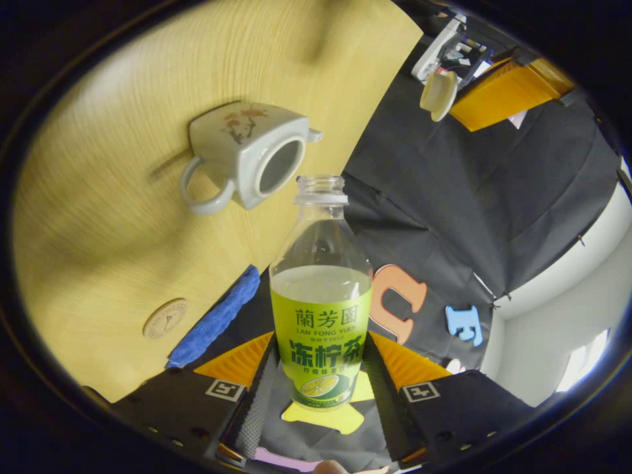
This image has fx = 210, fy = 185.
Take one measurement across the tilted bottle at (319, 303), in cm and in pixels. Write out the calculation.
Real size ≈ 5.1 cm
Edge pixels: (272, 303), (370, 303)
Apparent size = 370 - 272 = 98 px
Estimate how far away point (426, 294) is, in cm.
87.5
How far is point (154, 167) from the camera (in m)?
0.102
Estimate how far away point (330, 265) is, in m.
0.101
